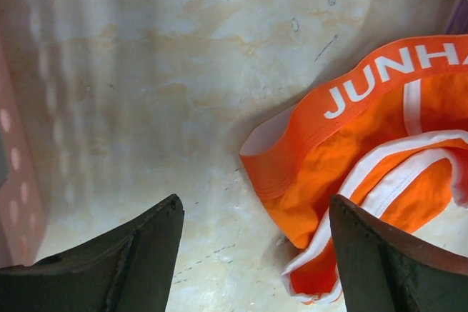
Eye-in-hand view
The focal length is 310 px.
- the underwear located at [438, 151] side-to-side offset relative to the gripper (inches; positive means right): +4.5
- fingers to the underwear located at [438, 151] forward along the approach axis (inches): 1.8
